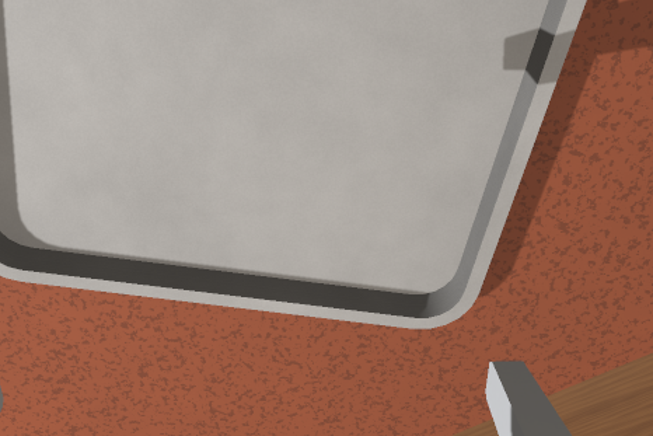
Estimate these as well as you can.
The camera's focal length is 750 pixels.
Depth-wise, along the approach, the tray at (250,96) lies in front of the fingers by 0.145 metres.
Depth-wise, along the approach, the spot at (370,271) lies in front of the fingers by 0.153 metres.
Depth-wise, along the approach, the spot at (436,163) lies in front of the fingers by 0.147 metres.
The arm's lateral step to align the jaws with the spot at (436,163) is 0.069 metres right.
I need to move sideways to line up with the spot at (370,271), and the move is 0.047 metres right.
